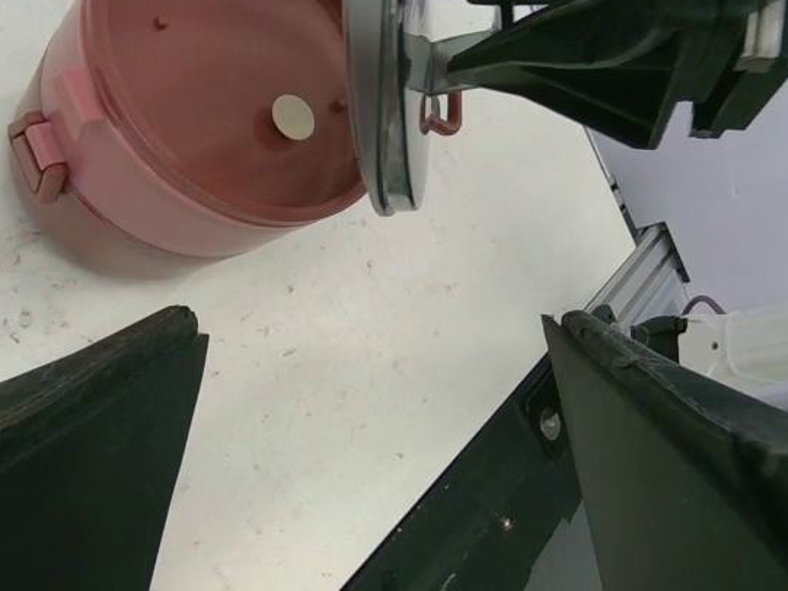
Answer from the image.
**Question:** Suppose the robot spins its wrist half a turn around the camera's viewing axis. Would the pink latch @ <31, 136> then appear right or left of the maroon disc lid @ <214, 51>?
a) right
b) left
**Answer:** a

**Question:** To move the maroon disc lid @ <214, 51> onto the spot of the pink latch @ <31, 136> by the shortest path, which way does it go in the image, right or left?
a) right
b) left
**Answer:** b

